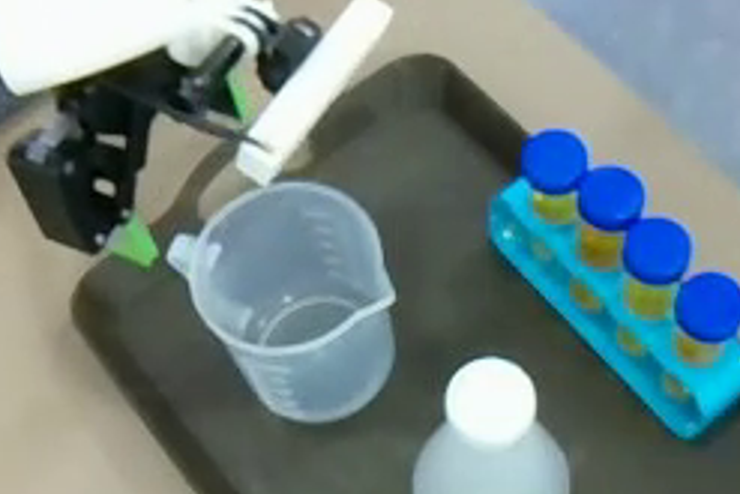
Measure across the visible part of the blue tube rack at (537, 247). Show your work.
True size ~ 17.4 cm
Edges: (507, 187), (729, 410)
Size in pixels = sqrt((729 - 507)**2 + (410 - 187)**2) = 315 px
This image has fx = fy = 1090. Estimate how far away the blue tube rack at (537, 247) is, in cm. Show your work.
Depth = focal length * true size / size in pixels = 1090 * 17.4 / 315 = 60.2 cm
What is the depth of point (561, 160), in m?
0.55
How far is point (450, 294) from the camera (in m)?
0.64
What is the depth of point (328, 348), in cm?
52.0
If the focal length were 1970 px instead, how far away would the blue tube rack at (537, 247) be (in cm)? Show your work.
Depth = focal length * true size / size in pixels = 1970 * 17.4 / 315 = 108.8 cm
